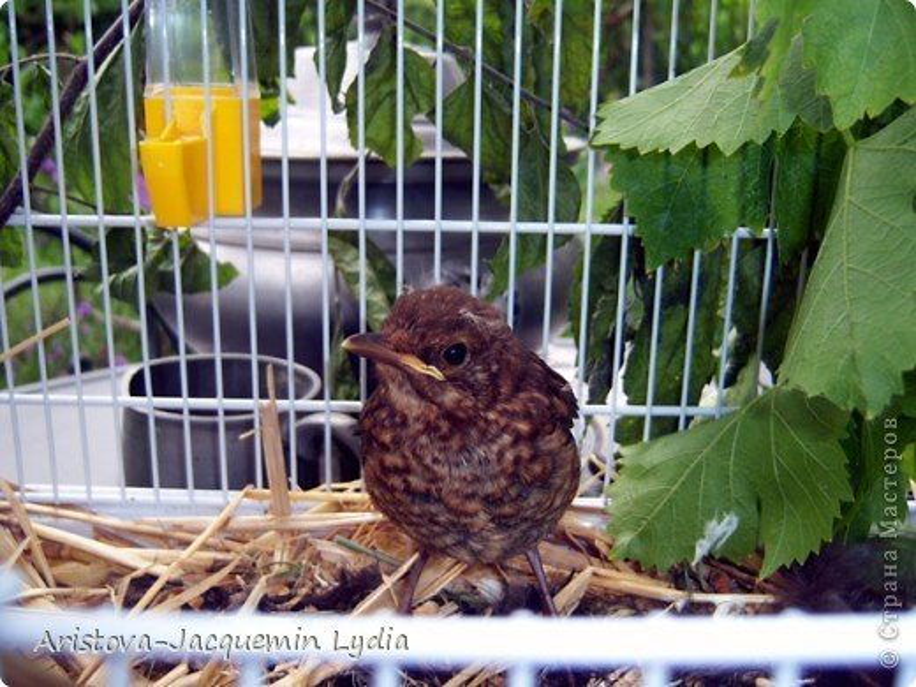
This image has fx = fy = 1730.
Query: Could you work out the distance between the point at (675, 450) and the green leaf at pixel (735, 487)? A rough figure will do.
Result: 2 centimeters
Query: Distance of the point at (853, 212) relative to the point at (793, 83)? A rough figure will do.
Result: 4 centimeters
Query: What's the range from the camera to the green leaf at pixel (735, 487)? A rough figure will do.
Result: 51 centimeters
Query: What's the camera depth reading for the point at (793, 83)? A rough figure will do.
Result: 47 centimeters
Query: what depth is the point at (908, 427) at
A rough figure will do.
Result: 49 centimeters
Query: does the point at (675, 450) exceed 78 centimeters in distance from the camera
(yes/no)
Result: no
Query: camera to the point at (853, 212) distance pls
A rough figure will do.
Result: 46 centimeters
